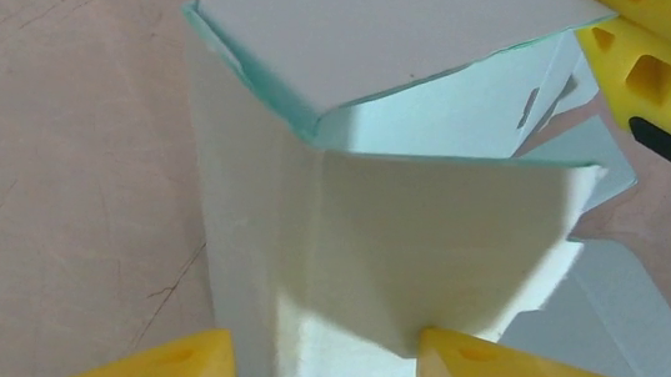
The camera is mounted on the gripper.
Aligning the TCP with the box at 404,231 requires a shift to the right.
